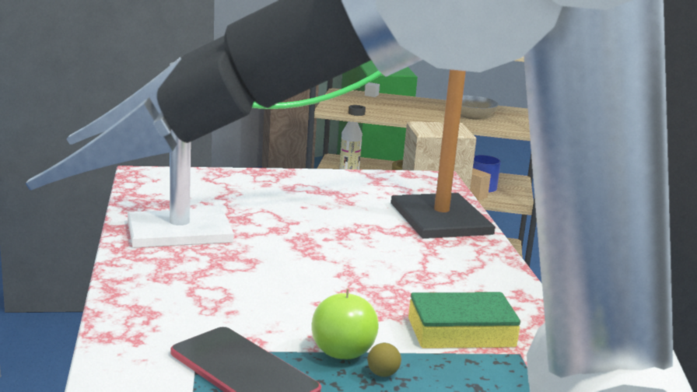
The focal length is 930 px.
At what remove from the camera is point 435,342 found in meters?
0.946

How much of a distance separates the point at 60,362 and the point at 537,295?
1.732m

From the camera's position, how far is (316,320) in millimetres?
899

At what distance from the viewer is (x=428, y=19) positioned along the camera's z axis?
491mm

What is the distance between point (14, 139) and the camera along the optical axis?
2.514 m

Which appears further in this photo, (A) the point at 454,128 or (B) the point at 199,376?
(A) the point at 454,128

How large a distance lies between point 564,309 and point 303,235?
0.659 meters

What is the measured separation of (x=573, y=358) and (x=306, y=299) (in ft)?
1.616

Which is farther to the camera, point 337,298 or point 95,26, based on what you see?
point 95,26

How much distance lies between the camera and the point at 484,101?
105.64 inches

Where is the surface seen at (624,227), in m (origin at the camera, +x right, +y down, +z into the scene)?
(0.159, 0.018, 0.535)

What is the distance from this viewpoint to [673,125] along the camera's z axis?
120.8 centimetres

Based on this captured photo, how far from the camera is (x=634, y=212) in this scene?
53.2cm

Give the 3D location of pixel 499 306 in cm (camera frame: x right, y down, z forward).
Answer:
(15.9, 11.7, 97.9)

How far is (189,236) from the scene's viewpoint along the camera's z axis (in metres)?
1.141

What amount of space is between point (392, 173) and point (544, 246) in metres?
0.885

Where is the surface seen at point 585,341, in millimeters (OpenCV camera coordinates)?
(145, 89, 566)

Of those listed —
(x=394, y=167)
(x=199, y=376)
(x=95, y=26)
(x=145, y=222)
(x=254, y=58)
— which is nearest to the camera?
(x=254, y=58)

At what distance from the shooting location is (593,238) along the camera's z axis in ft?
1.770

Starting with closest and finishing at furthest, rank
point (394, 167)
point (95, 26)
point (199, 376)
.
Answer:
point (199, 376)
point (95, 26)
point (394, 167)

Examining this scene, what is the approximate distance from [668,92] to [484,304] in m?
0.444

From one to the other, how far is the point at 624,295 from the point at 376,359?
0.367m

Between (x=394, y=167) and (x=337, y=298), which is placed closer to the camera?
(x=337, y=298)
